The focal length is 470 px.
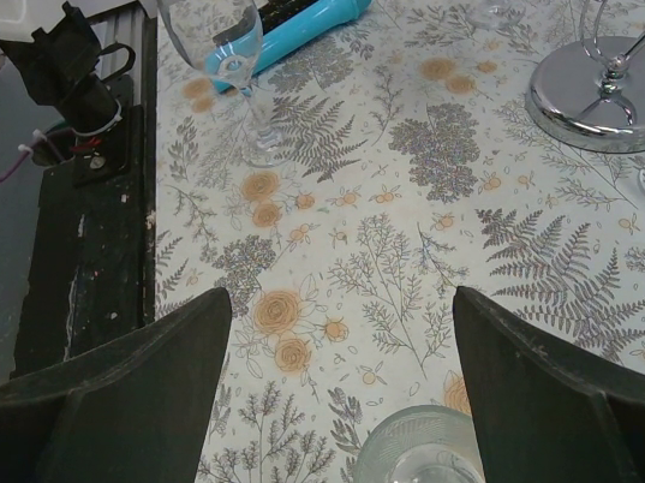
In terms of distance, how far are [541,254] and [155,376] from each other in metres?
0.34

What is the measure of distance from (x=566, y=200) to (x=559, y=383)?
35.6 cm

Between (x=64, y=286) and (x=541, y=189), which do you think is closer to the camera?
(x=541, y=189)

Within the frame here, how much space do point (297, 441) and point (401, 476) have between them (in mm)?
108

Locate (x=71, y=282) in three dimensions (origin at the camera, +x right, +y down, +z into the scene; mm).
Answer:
(-245, 40, 470)

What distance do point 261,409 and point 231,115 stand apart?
0.35 metres

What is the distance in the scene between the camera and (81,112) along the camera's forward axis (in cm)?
56.2

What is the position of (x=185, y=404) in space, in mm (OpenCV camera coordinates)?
(-32, 38, 112)

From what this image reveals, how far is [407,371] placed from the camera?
1.112ft

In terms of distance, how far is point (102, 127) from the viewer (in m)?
0.59

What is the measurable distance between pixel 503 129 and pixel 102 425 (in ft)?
1.47

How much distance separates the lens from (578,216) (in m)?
0.37

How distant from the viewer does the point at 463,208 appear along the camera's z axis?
407 mm

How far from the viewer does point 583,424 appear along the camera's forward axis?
0.07 metres

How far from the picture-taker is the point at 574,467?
0.07m

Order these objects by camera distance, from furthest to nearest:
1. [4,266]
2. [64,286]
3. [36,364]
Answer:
[4,266] → [64,286] → [36,364]

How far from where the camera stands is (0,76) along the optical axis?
771 millimetres

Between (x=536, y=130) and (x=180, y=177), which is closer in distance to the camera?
(x=536, y=130)

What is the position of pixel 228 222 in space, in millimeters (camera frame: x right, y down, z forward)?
(-91, -18, 465)

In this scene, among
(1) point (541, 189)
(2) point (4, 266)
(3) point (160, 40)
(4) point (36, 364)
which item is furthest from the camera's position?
(3) point (160, 40)

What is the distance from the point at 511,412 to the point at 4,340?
49.0 cm

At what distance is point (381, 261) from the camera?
0.40 meters

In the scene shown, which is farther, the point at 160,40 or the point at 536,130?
the point at 160,40
